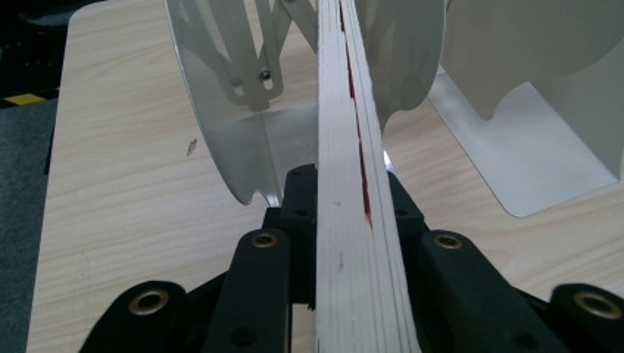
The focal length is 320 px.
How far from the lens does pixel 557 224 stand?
211mm

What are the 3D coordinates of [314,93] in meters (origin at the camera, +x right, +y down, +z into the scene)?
(0.002, -0.071, 0.273)

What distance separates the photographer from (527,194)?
0.726 ft

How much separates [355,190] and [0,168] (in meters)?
1.30

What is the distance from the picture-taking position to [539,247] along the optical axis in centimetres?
20.5

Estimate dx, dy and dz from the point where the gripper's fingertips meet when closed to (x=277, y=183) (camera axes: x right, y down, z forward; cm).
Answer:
(-3.5, -0.3, 12.0)

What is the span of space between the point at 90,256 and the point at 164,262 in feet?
0.17

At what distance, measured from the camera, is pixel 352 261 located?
69 millimetres

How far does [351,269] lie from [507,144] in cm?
22.6

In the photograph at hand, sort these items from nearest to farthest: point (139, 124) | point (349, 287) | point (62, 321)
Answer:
point (349, 287) < point (62, 321) < point (139, 124)

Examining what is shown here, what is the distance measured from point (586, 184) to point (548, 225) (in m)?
0.05

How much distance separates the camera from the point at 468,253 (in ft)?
0.23

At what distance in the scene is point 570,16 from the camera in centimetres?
14.8

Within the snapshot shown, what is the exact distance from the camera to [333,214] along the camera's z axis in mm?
76

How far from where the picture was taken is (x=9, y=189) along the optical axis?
3.050ft

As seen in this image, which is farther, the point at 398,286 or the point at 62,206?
the point at 62,206

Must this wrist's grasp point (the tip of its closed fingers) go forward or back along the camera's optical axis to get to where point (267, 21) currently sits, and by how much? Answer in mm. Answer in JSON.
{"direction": "forward", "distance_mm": 89}

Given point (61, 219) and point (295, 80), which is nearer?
point (61, 219)

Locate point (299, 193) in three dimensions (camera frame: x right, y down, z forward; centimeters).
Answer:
(-0.4, 0.5, 9.5)

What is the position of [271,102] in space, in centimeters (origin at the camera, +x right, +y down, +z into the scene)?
(-3.4, -6.3, 27.0)

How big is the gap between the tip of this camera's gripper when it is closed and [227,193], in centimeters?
13.9

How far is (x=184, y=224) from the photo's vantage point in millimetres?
223

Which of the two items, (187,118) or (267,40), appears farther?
(187,118)

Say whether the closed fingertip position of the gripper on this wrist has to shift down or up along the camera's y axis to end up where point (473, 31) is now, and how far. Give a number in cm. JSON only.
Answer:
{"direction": "up", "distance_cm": 10.5}

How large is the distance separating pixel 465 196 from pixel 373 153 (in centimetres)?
16.5

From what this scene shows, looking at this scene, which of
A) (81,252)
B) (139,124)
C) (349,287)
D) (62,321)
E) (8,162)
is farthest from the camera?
(8,162)

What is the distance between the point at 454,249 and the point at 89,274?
9.13 inches
